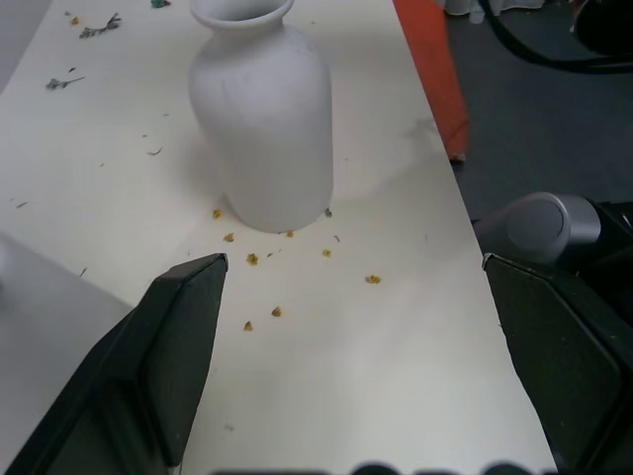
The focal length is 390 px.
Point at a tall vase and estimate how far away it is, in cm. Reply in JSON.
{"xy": [260, 89], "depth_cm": 17.9}
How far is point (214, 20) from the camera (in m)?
0.164
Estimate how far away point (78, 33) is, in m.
0.414
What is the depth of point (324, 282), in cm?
24.4
